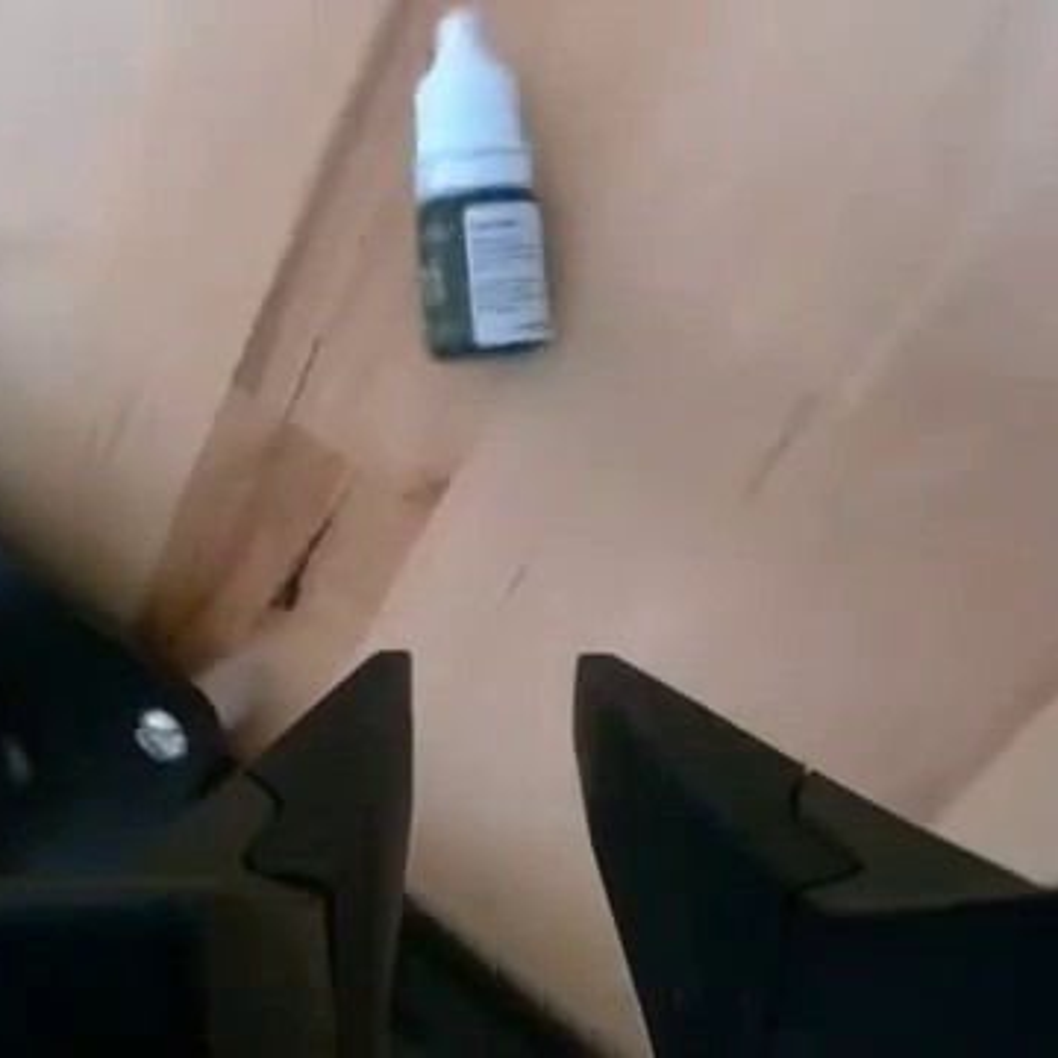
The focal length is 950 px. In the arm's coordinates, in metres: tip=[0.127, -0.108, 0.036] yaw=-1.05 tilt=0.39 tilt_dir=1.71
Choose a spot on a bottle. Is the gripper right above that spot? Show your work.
Bottle: at (483, 189)
Where the gripper would land: (594, 581)
Offset right in the picture: about -0.017 m
Offset up in the picture: about 0.064 m
Picture right, in the arm's axes = (cos(yaw), sin(yaw)) = (cos(-1.05), sin(-1.05)) = (0.498, -0.867)
Picture up, in the arm's axes = (-sin(yaw), cos(yaw)) = (0.867, 0.498)
Move = offset right * picture right + offset up * picture up = -0.017 * (0.498, -0.867) + 0.064 * (0.867, 0.498) = (0.047, 0.047) m
Target = tip + move = (0.127, -0.108) + (0.047, 0.047) = (0.174, -0.061) m
Length of the move = sqrt(0.047^2 + 0.047^2) = 0.066 m
Lined up (within 0.02 m)? 0.066 >= 0.02, so no
